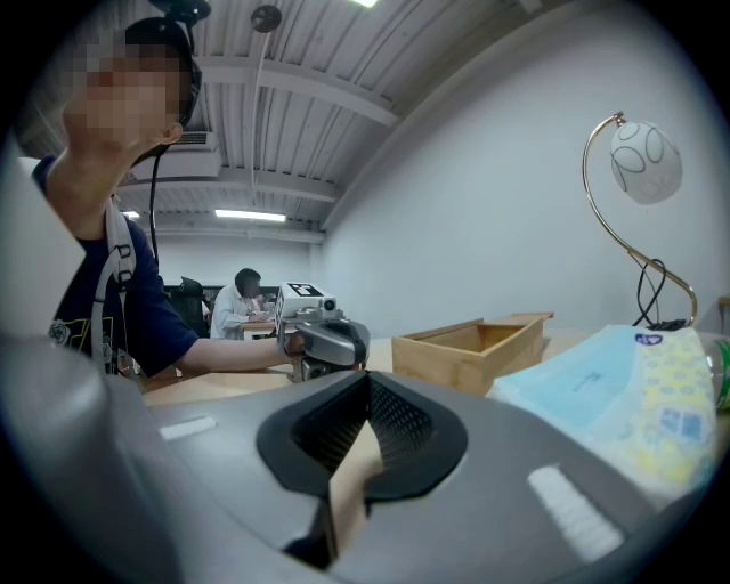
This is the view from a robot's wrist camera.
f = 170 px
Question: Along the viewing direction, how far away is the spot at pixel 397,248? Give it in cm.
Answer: It's roughly 168.5 cm from the lens.

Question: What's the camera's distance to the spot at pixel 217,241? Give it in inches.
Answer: Looks like 129.6 in.

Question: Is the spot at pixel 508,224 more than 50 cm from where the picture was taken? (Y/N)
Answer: Y

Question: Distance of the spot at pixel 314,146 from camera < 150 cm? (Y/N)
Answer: N

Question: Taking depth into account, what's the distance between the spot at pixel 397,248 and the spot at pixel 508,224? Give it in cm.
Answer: Roughly 101.6 cm.

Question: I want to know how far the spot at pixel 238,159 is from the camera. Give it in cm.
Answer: Somewhere near 196.1 cm.

